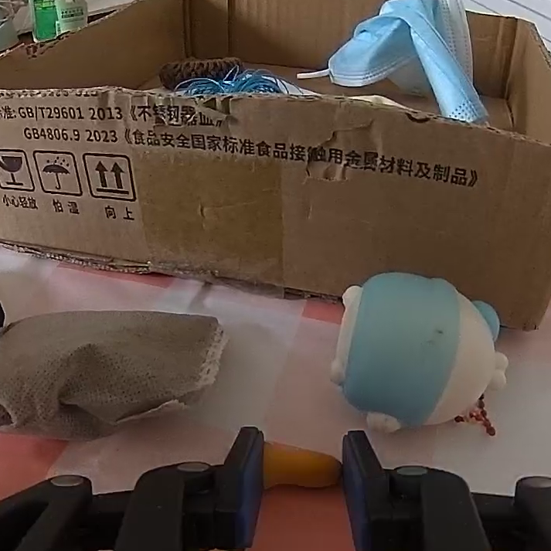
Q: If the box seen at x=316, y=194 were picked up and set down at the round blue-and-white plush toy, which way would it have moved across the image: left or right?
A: right
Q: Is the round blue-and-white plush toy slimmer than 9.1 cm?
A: yes
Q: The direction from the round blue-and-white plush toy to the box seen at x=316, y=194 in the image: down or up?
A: up
